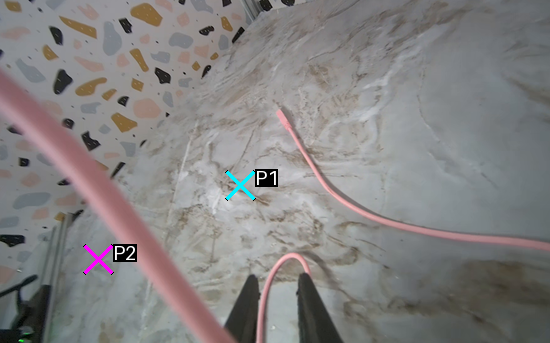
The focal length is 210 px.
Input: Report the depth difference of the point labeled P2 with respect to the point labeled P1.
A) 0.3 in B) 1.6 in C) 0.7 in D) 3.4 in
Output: D
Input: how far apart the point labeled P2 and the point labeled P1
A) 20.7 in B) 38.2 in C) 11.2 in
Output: C
